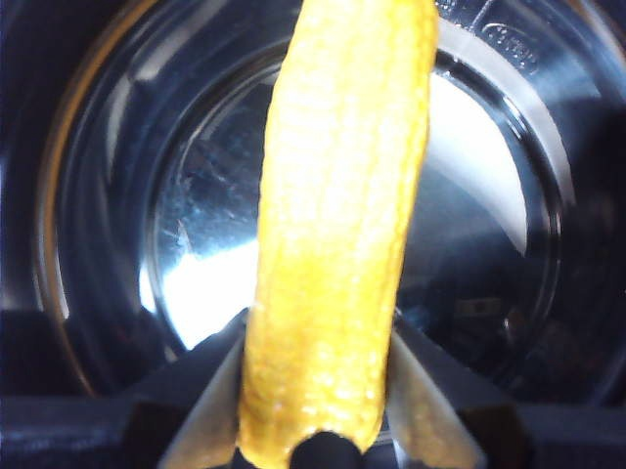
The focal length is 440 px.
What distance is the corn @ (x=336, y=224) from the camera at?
10.3 centimeters.
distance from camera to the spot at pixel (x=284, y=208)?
10.1 centimeters.
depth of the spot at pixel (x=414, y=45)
10.2 centimeters.
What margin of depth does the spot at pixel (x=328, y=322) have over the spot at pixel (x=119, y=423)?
3.5 centimeters.
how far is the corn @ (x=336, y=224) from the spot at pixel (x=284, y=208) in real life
1.3 centimeters.
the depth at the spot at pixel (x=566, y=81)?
13.9 centimeters.
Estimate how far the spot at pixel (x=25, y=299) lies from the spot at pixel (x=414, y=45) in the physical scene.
12.3 centimeters.
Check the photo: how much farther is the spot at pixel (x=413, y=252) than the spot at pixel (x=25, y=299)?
4.6 centimeters.
